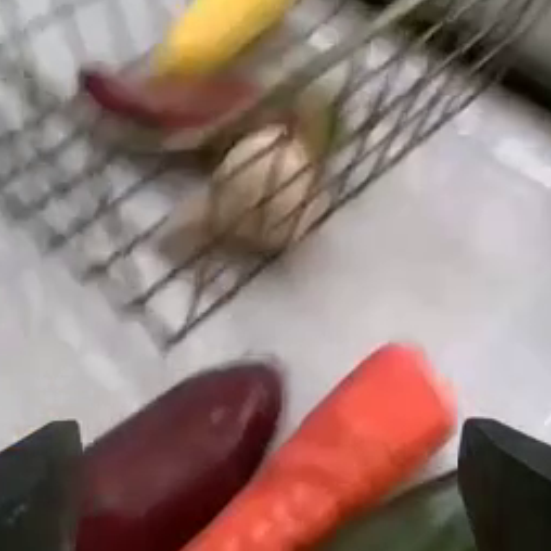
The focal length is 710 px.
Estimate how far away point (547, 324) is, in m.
0.29
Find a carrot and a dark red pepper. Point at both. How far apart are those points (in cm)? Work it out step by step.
Carrot: at (378, 426), depth ≈ 22.8 cm
Dark red pepper: at (170, 463), depth ≈ 22.6 cm
Gap across the image ≈ 6.8 cm
Depth gap = 22.8 - 22.6 = 0.2 cm
Straight-line distance = sqrt(gap across the image^2 + depth gap^2) = sqrt(6.8^2 + 0.2^2) = 6.8 cm
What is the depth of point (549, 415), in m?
0.27
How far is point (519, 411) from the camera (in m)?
0.27
